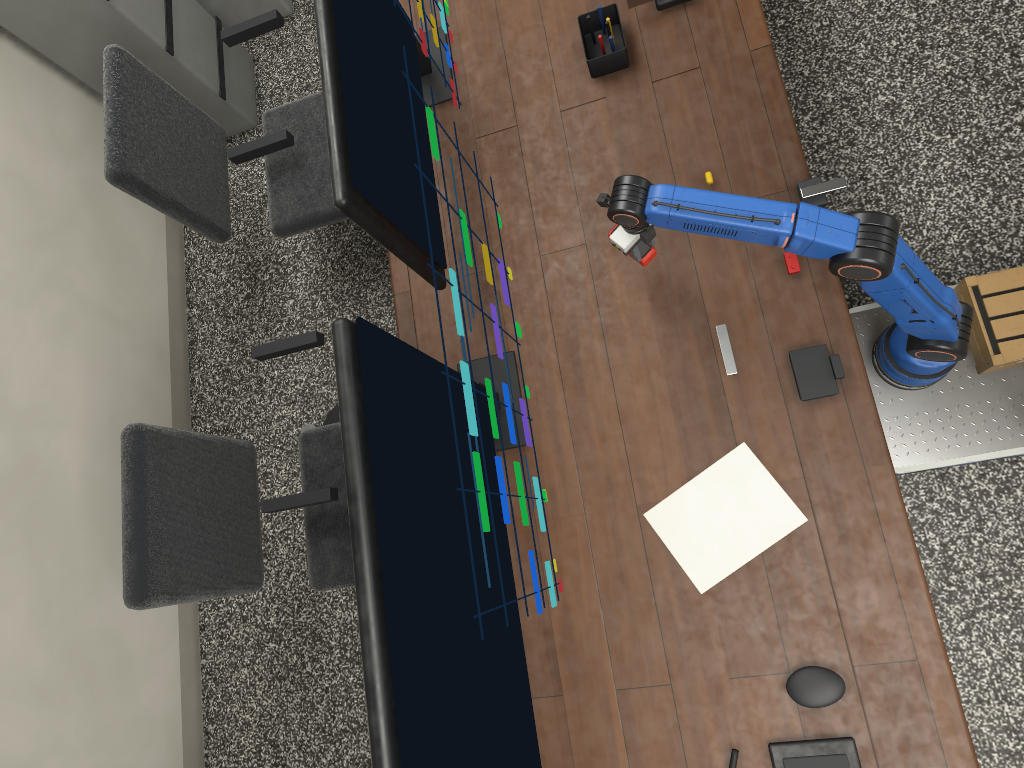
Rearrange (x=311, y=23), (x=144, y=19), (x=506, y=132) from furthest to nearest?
(x=311, y=23) → (x=144, y=19) → (x=506, y=132)

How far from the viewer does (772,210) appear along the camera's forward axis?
1363 millimetres

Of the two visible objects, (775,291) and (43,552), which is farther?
(43,552)

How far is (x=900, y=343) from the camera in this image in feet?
6.272

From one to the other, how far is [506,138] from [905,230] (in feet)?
4.824

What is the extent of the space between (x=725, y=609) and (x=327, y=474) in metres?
1.315

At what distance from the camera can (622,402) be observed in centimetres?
185.9

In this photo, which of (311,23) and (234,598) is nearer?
(234,598)

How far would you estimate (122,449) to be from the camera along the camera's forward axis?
1.908 m

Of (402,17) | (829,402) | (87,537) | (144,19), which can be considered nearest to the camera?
(829,402)

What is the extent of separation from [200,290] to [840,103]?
2908 millimetres

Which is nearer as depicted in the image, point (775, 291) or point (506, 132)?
point (775, 291)

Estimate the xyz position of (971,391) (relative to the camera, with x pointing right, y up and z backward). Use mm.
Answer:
(1375, -22, -2039)

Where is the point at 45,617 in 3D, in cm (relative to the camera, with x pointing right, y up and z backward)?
(-157.9, -79.1, -230.7)

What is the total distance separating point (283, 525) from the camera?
2926 millimetres

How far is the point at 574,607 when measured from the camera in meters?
1.793

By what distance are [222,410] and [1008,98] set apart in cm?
336.6

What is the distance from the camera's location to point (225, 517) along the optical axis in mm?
2172

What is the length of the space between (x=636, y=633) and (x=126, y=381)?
2.323 m

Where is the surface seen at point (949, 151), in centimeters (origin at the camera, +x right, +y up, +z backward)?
(156.5, 83.2, -243.8)

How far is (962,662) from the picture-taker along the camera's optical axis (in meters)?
2.143

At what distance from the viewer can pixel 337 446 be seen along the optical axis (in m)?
2.289

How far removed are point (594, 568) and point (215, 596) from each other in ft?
3.842
